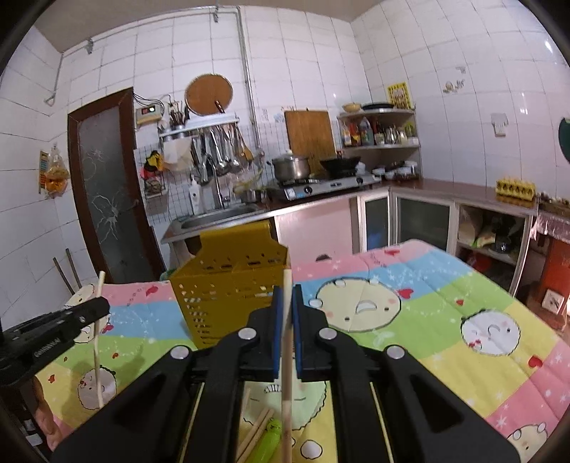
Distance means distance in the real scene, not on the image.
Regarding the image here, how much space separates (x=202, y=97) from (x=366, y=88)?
1.672 m

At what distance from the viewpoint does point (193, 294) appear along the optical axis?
248 millimetres

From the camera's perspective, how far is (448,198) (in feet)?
3.365

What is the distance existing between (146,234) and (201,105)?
3.437 feet

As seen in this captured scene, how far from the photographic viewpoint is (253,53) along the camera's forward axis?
1381 millimetres

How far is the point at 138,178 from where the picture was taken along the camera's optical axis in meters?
1.307

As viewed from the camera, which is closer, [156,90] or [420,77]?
[156,90]

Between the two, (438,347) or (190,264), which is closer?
(438,347)

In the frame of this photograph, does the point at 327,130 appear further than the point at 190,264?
Yes

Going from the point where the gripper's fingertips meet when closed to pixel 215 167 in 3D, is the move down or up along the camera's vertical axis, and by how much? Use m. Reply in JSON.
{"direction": "up", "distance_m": 0.495}

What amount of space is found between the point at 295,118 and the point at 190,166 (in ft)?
3.066

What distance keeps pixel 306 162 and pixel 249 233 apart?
118.3 centimetres

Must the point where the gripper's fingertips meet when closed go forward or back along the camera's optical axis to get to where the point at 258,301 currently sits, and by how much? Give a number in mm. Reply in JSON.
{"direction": "forward", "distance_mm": 118}

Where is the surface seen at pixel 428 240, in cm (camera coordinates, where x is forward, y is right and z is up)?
(126.2, 96.9, -4.3)

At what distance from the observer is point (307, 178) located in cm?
141.3

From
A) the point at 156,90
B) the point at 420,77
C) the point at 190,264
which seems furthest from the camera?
the point at 420,77

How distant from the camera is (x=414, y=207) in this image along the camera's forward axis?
1.309m

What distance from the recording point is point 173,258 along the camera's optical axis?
60.70 inches

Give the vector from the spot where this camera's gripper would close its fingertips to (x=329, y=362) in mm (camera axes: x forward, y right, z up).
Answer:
(-64, 14, -8)

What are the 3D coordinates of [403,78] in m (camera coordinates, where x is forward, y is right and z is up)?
(1.452, 1.103, 1.453)

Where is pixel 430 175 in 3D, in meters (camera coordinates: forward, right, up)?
(1.616, 1.300, 0.529)

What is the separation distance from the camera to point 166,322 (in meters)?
0.341

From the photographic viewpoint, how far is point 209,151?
139.2cm

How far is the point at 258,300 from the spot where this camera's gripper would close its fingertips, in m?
0.128

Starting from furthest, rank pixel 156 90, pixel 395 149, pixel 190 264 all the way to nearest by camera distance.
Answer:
pixel 395 149 > pixel 156 90 > pixel 190 264

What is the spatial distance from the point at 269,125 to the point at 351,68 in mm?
1212

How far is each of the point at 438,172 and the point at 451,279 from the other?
5.629 feet
